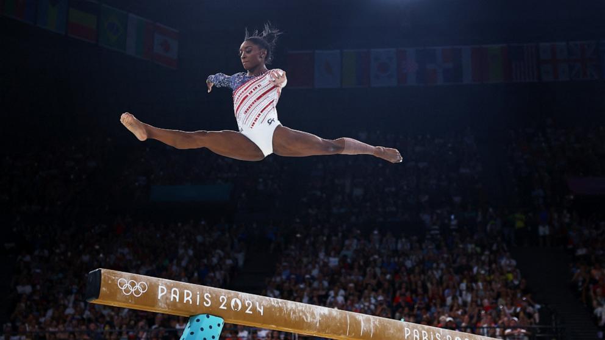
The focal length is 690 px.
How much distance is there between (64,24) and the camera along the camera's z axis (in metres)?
18.3

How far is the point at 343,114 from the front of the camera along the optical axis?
1007 inches

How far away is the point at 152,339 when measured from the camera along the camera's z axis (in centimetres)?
1372

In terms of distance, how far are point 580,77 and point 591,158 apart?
2747mm

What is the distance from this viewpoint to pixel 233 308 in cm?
471

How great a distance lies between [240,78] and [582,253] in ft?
45.4

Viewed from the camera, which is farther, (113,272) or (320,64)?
(320,64)

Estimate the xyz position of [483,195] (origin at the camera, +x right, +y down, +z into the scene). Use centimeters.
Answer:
(531, 74, 2005)

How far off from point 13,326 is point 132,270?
2.94 meters

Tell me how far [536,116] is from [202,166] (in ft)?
39.3

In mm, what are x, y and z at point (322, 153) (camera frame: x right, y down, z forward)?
(147, -125, 5098)

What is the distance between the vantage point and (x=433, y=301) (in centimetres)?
1428

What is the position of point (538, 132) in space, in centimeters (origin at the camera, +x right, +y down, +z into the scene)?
(794, -126, 2308)

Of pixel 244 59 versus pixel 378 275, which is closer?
pixel 244 59

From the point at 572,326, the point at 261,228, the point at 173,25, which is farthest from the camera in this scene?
the point at 173,25

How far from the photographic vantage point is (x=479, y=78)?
22.0 m

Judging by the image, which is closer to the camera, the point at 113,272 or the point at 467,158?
the point at 113,272

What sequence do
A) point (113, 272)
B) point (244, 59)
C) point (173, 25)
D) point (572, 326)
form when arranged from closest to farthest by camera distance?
point (113, 272) < point (244, 59) < point (572, 326) < point (173, 25)

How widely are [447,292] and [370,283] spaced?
1703 millimetres

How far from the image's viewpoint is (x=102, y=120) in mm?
25734

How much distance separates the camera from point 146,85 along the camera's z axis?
2578cm

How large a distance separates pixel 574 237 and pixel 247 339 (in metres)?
9.32

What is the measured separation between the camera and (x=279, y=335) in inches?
524
